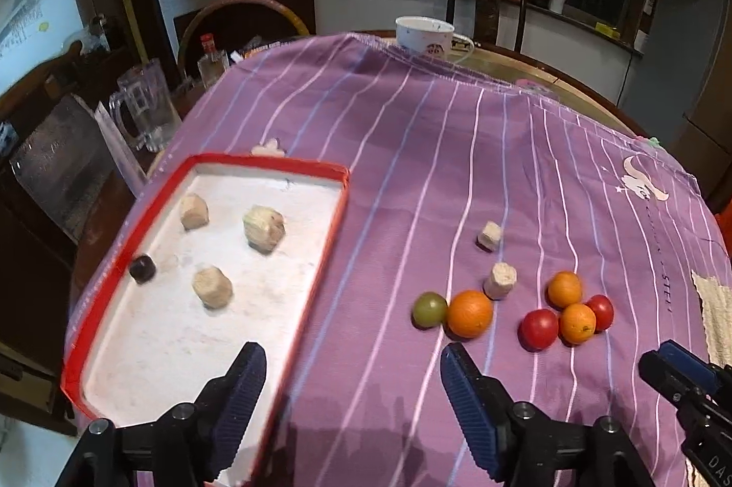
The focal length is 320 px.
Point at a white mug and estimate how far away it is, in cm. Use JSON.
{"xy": [419, 34], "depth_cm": 39.4}
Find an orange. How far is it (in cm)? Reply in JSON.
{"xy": [470, 313], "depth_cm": 21.3}
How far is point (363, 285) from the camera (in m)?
0.258
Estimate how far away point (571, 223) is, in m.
0.292
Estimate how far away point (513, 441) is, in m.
0.064
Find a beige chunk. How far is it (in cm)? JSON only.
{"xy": [211, 286], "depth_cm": 22.2}
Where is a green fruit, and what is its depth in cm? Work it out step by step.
Position in the image: (430, 307)
Endpoints: (429, 291), (429, 327)
Apparent size = 327 - 291 = 36 px
Physical size ≈ 2.7 cm
Depth = focal length * physical size / apparent size = 320 * 2.7 / 36 = 24.0 cm
